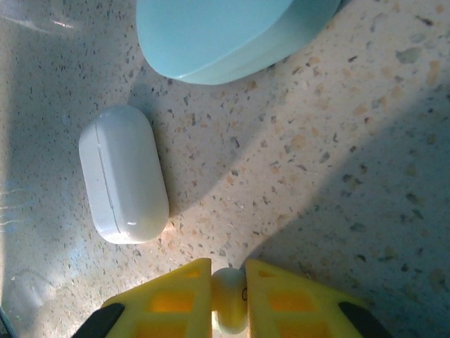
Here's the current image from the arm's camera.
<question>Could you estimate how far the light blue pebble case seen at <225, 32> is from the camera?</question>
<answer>approximately 0.063 m</answer>
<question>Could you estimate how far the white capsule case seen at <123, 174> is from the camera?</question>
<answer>approximately 0.107 m</answer>
